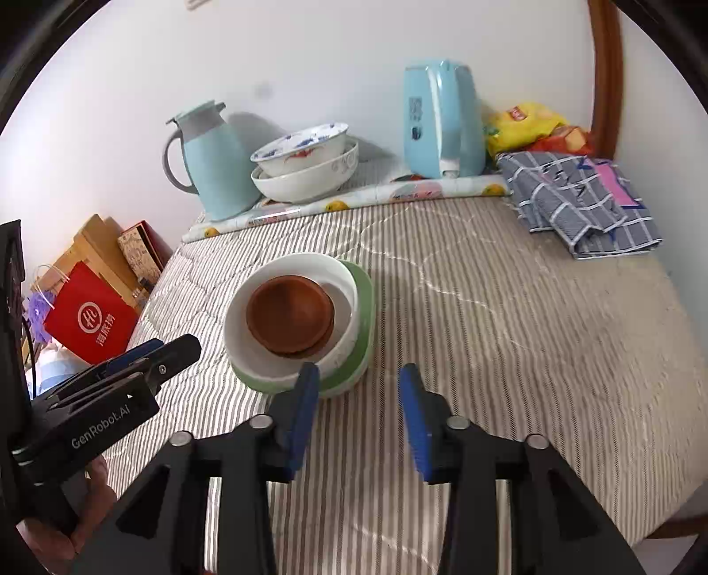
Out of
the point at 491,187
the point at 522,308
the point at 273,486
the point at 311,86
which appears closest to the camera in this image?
the point at 273,486

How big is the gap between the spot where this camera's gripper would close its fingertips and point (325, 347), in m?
0.094

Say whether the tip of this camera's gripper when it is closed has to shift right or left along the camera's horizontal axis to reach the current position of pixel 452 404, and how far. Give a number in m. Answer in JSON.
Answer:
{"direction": "right", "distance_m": 0.077}

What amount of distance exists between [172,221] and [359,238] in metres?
0.633

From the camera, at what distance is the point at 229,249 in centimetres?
41.8

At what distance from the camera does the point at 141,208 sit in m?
0.591

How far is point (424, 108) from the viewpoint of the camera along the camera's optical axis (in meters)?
0.325

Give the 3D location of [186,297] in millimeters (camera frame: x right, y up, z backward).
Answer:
(-277, 8, -372)

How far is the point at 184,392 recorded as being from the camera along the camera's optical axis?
265mm

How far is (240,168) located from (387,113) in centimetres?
30.6

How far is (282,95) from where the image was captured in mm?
410

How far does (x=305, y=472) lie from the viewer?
197 mm

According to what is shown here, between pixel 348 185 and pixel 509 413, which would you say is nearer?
pixel 509 413

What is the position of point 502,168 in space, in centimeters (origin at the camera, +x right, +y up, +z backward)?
(21.2, 19.7, -32.9)

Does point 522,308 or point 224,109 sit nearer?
point 522,308

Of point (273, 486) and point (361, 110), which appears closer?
point (273, 486)

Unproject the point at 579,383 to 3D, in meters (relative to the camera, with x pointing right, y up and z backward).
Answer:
(0.208, -0.077, -0.187)

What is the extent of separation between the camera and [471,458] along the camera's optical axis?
6.1 cm

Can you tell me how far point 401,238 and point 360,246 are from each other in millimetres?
54

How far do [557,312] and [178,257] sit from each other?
619 mm

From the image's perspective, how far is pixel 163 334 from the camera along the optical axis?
334mm

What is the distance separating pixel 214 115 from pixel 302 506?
0.583 m

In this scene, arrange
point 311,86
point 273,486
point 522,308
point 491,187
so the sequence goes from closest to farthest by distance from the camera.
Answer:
point 273,486, point 522,308, point 491,187, point 311,86

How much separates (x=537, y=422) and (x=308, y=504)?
0.206 m

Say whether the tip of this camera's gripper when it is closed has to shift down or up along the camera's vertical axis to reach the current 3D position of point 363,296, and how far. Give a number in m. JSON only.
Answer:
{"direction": "up", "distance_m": 0.042}

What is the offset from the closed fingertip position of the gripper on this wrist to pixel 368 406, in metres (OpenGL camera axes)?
(0.006, -0.055, -0.096)

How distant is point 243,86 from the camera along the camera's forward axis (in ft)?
1.257
